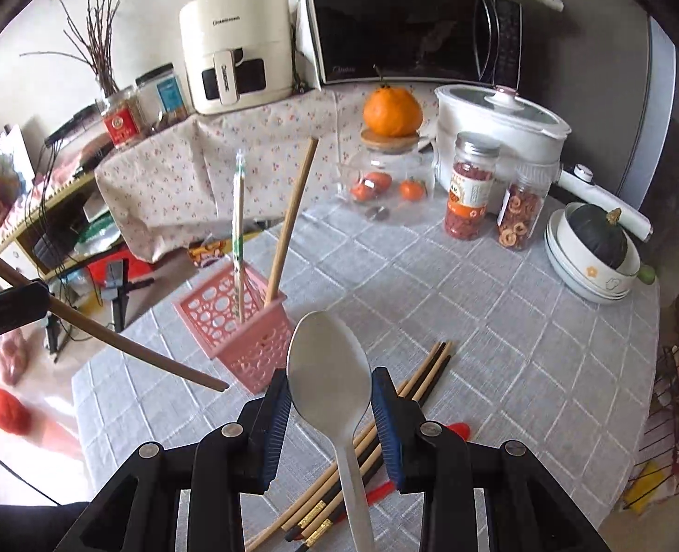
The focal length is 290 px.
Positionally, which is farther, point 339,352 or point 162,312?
point 162,312

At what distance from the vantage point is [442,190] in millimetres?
474

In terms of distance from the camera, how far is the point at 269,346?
0.24 m

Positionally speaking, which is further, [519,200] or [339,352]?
[519,200]

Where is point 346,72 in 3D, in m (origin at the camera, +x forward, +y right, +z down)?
(0.437, 0.016, -0.384)

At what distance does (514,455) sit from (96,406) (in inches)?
17.36

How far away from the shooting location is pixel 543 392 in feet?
0.76

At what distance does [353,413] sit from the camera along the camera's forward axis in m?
0.11

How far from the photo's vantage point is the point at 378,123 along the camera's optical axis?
33.2 centimetres

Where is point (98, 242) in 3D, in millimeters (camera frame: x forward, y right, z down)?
(582, -664, -115)

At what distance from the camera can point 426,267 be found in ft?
1.17

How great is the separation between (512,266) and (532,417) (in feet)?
0.68

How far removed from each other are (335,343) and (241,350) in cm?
12.6

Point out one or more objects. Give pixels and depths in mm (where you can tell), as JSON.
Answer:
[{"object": "white spoon", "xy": [329, 371], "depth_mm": 115}, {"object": "bare wooden stick", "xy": [288, 223]}, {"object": "pink basket", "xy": [247, 329], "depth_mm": 203}]

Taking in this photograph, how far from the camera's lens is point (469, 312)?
307 millimetres

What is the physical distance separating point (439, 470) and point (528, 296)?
0.34 m

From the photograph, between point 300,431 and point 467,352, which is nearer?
point 300,431

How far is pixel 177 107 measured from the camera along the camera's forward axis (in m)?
0.48
